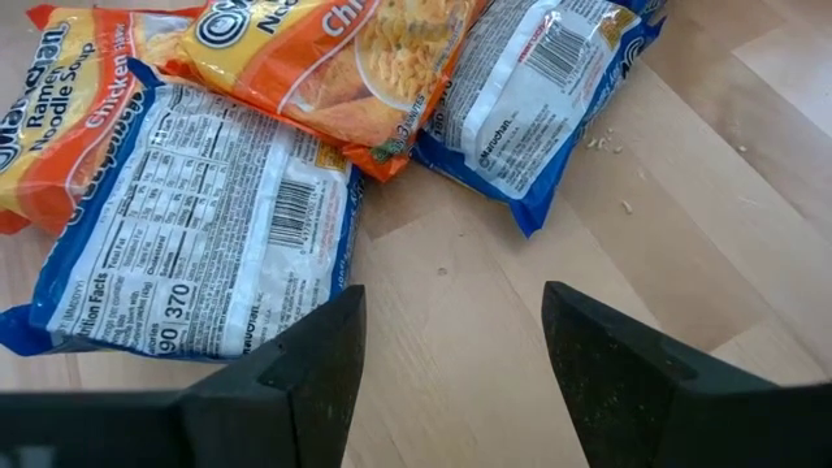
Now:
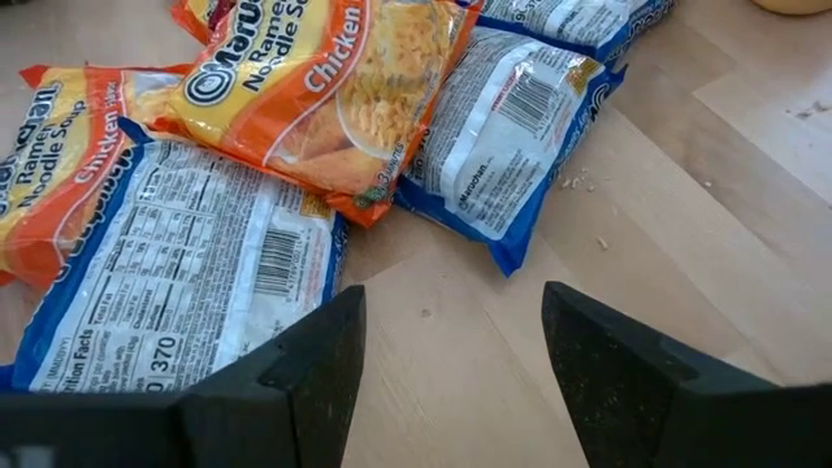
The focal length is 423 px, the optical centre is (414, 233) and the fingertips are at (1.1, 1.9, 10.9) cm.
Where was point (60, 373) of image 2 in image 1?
[76, 316]
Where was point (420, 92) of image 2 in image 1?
[443, 41]
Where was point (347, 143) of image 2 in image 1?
[366, 92]
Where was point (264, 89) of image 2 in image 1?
[280, 31]
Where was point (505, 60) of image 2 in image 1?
[535, 8]
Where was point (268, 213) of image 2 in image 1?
[282, 163]
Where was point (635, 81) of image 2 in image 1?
[671, 36]
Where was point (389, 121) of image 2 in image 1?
[409, 70]
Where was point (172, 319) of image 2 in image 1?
[185, 266]
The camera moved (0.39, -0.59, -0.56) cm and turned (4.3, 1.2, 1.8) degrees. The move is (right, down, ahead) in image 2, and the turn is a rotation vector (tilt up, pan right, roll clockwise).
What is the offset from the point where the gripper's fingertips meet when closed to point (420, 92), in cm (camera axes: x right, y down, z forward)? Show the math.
Match in image 1: (443, 41)
Lens distortion: small, but the point shifts too little to triangulate reliably
Estimated depth ≈ 20.5 cm
Right of the camera = (x − centre x) × depth ÷ focal length = (420 − 414) × 20.5 ÷ 423 = 0.3 cm
Down from the camera = (y − centre y) × depth ÷ focal length = (92 − 233) × 20.5 ÷ 423 = -6.8 cm
From the fingertips = (right, down, depth) − fingertips = (0.3, -6.8, 20.5) − (1.1, 1.9, 10.9) = (-0.8, -8.7, 9.6) cm
Between the fingers? no
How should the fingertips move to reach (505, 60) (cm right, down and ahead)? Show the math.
Match in image 1: (535, 8)
Lens distortion: small, but the point shifts too little to triangulate reliably
Estimated depth ≈ 21.7 cm
Right of the camera = (x − centre x) × depth ÷ focal length = (505 − 414) × 21.7 ÷ 423 = 4.7 cm
Down from the camera = (y − centre y) × depth ÷ focal length = (60 − 233) × 21.7 ÷ 423 = -8.9 cm
From the fingertips = (right, down, depth) − fingertips = (4.7, -8.9, 21.7) − (1.1, 1.9, 10.9) = (3.6, -10.8, 10.8) cm
Between the fingers? no
